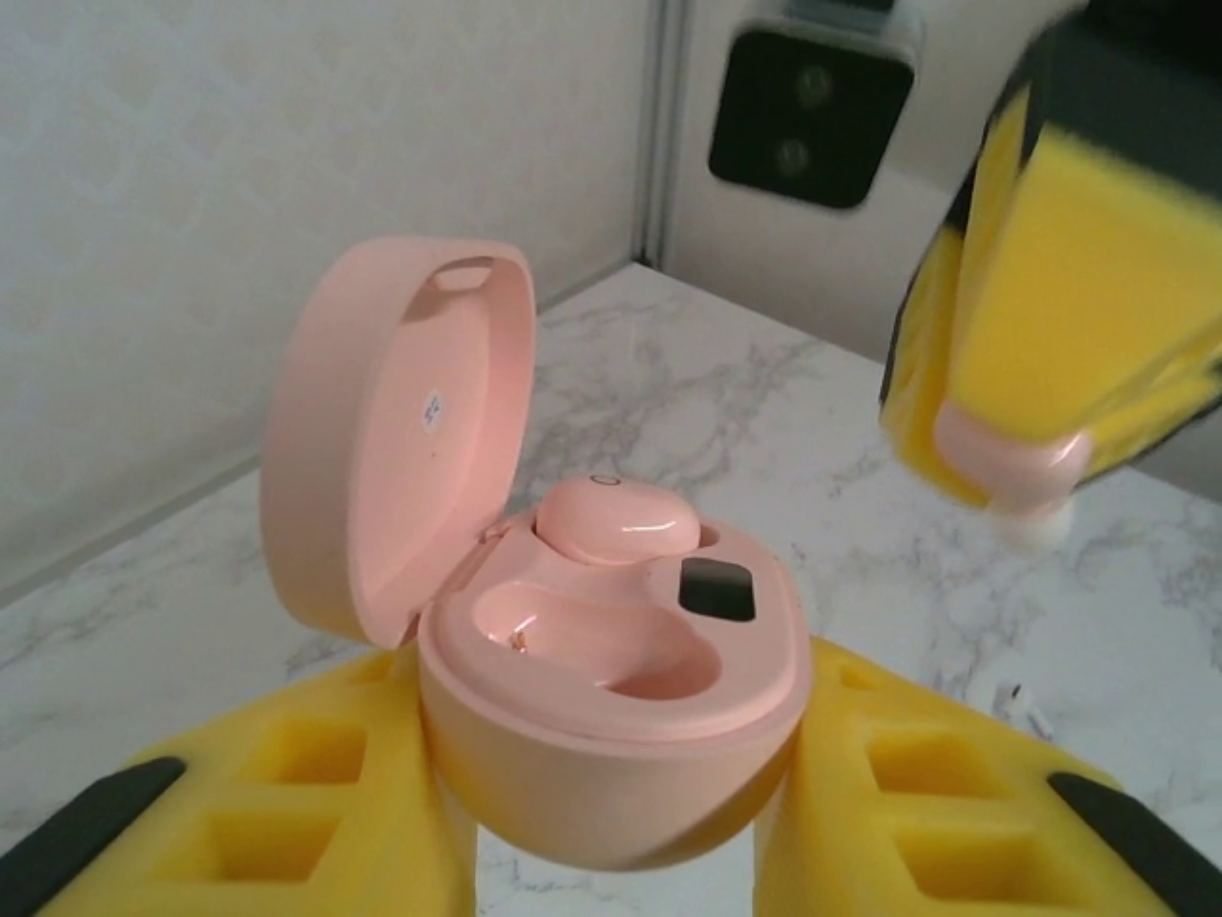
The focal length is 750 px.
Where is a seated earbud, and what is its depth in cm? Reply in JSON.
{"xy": [615, 520], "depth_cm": 8.9}
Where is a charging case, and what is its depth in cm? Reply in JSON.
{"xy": [611, 707], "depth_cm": 5.9}
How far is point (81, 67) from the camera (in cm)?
38.4
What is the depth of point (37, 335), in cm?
42.5
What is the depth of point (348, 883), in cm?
4.7
